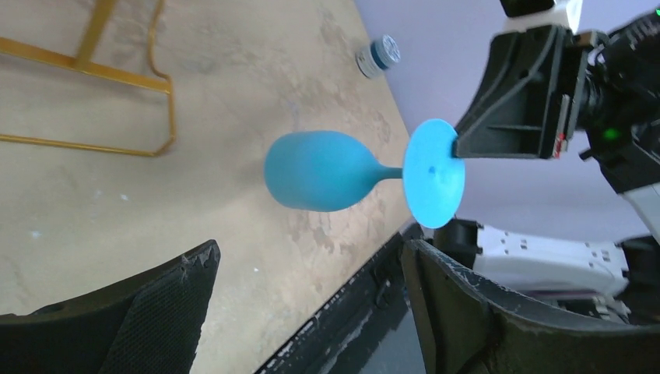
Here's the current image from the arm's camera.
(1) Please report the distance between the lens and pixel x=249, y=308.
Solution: In camera coordinates, pixel x=249, y=308 has a depth of 15.2 in.
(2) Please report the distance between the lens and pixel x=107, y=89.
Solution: In camera coordinates, pixel x=107, y=89 has a depth of 13.1 in.
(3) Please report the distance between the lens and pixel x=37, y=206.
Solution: In camera coordinates, pixel x=37, y=206 has a depth of 10.7 in.
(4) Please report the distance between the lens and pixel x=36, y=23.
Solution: In camera coordinates, pixel x=36, y=23 has a depth of 11.9 in.
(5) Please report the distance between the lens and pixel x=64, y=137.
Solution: In camera coordinates, pixel x=64, y=137 has a depth of 11.6 in.
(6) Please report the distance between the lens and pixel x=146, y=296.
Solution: In camera coordinates, pixel x=146, y=296 has a depth of 3.5 in.
